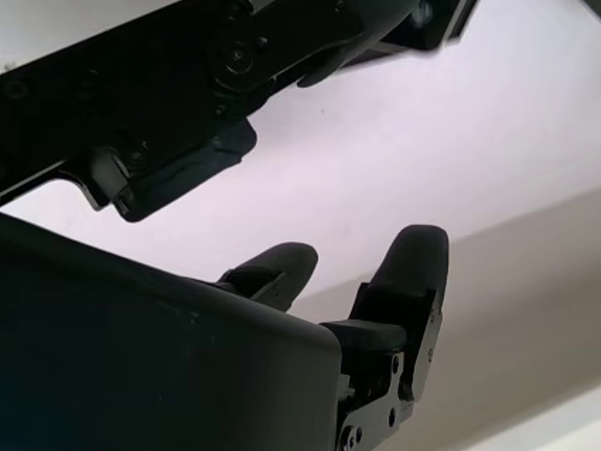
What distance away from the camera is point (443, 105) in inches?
15.37

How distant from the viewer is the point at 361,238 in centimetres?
62.2

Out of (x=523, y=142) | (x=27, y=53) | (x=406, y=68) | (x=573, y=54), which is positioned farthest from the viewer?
(x=523, y=142)

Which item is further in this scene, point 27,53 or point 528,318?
point 528,318

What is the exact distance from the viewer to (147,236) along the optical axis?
0.395 meters

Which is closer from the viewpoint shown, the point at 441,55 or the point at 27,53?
the point at 27,53

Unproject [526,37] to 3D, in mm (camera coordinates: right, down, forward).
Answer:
(145, -121, 349)

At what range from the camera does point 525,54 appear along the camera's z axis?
37.1cm

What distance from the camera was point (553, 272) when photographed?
3.915 feet

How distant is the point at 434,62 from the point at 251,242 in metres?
0.230

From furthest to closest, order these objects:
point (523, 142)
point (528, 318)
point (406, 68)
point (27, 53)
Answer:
point (528, 318) > point (523, 142) > point (406, 68) > point (27, 53)

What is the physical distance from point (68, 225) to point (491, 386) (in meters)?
1.014

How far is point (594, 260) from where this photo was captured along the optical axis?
1206 mm

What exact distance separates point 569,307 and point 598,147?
2.022 ft

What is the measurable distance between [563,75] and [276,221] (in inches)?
10.12

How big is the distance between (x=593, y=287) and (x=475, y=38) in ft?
3.435

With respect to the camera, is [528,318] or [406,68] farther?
[528,318]

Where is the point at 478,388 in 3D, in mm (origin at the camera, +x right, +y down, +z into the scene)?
(359, 327, 1139)

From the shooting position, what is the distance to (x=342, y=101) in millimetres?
328

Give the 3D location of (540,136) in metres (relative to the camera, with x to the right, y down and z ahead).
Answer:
(0.238, -0.088, 0.543)

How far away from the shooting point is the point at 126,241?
15.37 inches

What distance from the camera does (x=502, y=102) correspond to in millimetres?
429
